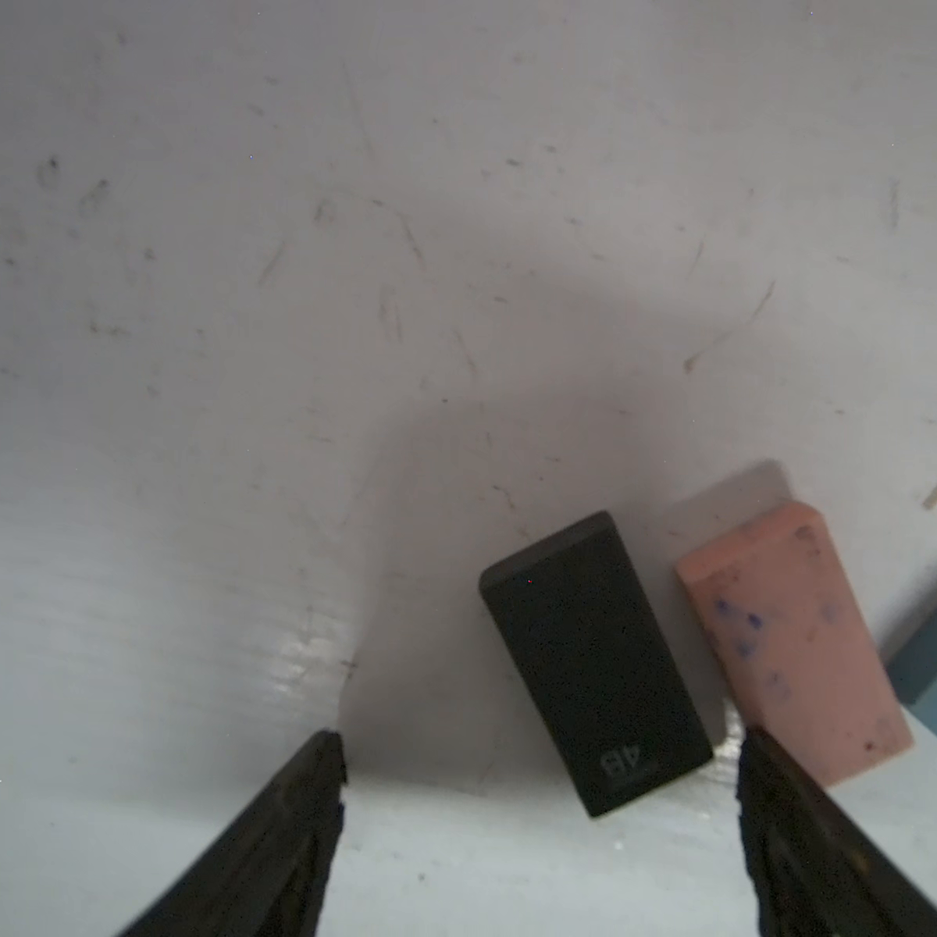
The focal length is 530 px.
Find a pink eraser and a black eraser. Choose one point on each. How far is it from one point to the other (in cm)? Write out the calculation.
Pink eraser: pixel (764, 580), depth ≈ 8.7 cm
Black eraser: pixel (566, 600), depth ≈ 8.5 cm
Difference in the image plane ≈ 3.3 cm
Depth difference = 8.7 − 8.5 = 0.2 cm
Straight-line distance = √(difference in the image plane² + depth difference²) = √(3.3² + 0.2²) = 3.3 cm
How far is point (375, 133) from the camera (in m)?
0.08
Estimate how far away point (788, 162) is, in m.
0.08
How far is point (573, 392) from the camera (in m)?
0.09
